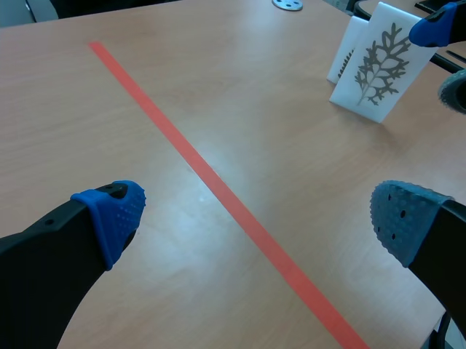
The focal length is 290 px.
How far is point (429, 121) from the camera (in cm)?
44.7
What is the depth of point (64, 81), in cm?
38.9
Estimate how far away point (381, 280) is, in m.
0.285
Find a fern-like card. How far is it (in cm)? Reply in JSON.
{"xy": [376, 73], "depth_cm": 39.7}
